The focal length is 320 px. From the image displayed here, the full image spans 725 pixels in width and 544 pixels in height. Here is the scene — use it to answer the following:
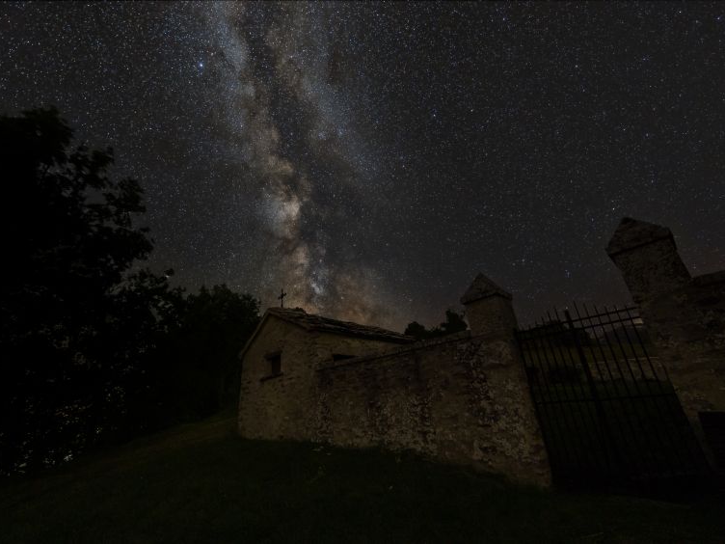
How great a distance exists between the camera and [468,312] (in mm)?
7438

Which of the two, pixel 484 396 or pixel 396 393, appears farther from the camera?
pixel 396 393

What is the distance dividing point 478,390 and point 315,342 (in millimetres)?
5965

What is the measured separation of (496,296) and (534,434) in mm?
2673

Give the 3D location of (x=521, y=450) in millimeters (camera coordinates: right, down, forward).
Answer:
(2934, 3349, 6141)

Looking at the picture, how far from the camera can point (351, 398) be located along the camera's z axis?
9.55 meters

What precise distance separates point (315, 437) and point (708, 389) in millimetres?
9114

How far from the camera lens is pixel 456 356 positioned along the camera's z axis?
7456 millimetres

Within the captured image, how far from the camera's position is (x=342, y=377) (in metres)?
9.98

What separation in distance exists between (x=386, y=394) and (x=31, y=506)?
368 inches

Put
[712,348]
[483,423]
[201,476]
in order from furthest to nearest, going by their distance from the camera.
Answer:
1. [201,476]
2. [483,423]
3. [712,348]

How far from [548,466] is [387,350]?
423 cm

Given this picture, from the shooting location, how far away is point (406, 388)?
8.28 meters

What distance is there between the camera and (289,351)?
39.1 feet

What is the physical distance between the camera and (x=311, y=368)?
10991 mm

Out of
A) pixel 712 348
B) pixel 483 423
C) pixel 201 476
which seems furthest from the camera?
pixel 201 476

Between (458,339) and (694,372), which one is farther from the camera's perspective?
(458,339)

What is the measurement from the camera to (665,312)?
5.74 metres

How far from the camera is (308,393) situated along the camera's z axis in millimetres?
10859

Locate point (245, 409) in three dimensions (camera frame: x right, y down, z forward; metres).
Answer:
(-4.77, 5.62, 12.96)

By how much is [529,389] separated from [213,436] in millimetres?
13415

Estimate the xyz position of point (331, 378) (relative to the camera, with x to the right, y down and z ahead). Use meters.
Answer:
(-1.02, 3.43, 10.29)

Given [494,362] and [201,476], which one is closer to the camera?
[494,362]
